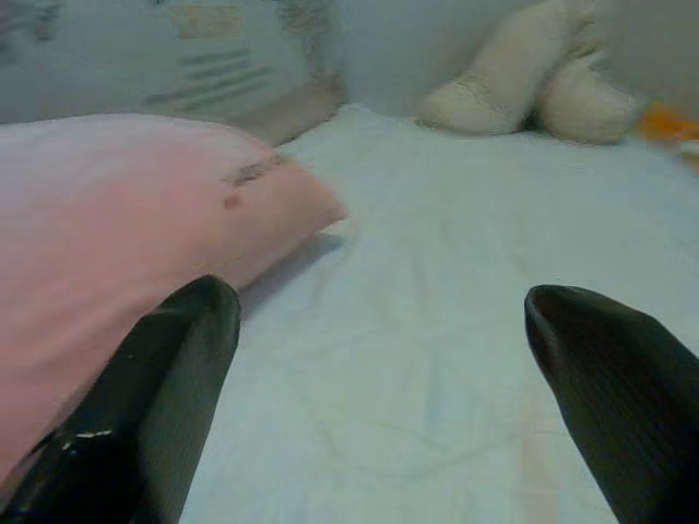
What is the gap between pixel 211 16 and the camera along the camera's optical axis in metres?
0.708

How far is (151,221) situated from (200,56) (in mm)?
524

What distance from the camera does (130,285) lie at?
237mm

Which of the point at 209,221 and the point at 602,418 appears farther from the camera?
the point at 209,221

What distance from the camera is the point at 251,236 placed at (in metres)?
0.328

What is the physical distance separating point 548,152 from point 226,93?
61.7 centimetres

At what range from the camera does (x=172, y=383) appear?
65 mm

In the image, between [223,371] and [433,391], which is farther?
[433,391]

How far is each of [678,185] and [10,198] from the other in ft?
3.060

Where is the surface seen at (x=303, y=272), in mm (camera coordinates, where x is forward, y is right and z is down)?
(426, -45, 14)

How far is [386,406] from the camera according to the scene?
28.4 centimetres

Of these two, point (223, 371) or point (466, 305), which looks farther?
point (466, 305)

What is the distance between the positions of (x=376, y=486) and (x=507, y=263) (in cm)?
30.1

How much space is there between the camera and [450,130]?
958mm

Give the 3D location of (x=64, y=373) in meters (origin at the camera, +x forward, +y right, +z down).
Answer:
(0.199, -0.130, 0.053)

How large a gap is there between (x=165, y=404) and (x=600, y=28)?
1.258 metres

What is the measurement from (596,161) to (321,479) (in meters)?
0.825

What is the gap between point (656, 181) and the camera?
2.552 feet

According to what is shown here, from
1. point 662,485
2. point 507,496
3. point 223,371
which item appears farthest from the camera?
point 507,496

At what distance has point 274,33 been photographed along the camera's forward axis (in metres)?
0.919

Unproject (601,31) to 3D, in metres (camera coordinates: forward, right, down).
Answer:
(1.020, 0.584, -0.527)

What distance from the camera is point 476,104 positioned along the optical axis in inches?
38.16

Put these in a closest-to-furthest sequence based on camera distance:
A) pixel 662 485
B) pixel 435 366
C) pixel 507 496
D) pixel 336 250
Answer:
1. pixel 662 485
2. pixel 507 496
3. pixel 435 366
4. pixel 336 250
